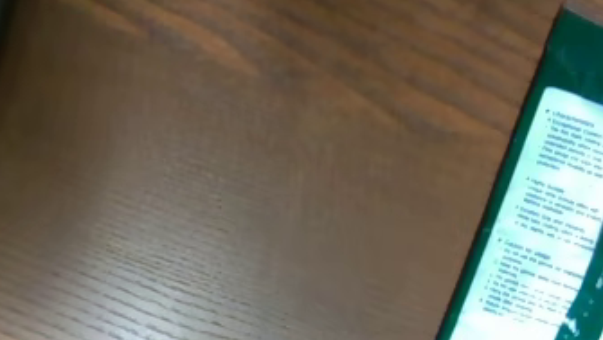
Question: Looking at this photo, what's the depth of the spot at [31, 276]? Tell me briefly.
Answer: The range from the camera to the spot at [31, 276] is 11.4 in.

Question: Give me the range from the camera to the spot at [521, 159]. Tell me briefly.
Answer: The camera sees the spot at [521, 159] at a depth of 11.7 in.

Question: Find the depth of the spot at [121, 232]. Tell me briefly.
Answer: From where the picture was taken, the spot at [121, 232] is about 11.5 in away.

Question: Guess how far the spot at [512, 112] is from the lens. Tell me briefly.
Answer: Relative to the camera, the spot at [512, 112] sits at a depth of 11.9 in.

